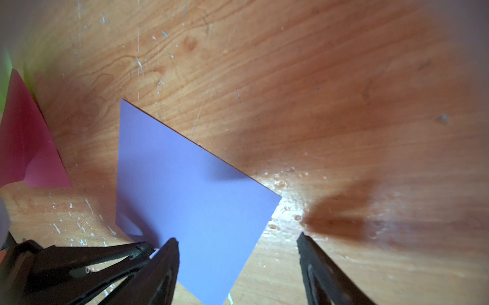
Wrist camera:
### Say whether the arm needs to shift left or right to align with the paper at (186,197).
Left

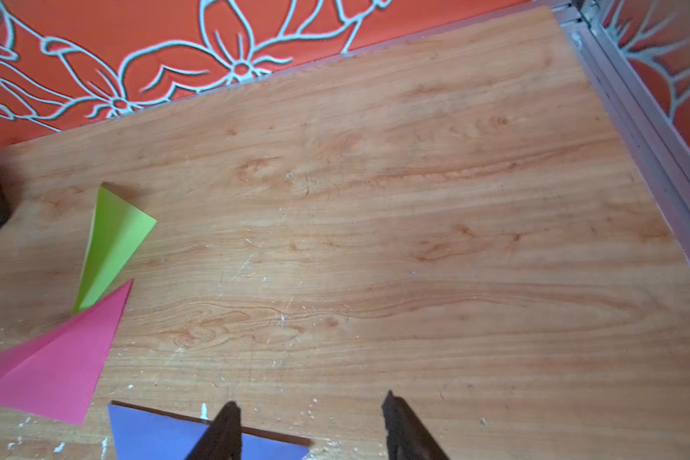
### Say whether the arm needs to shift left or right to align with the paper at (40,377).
Left

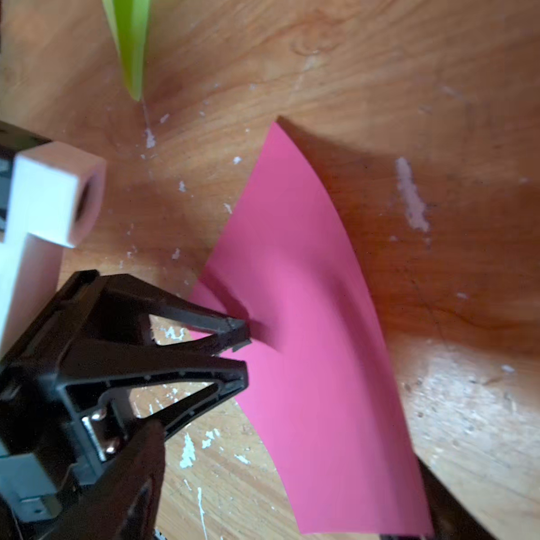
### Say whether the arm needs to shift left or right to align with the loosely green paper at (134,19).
Left

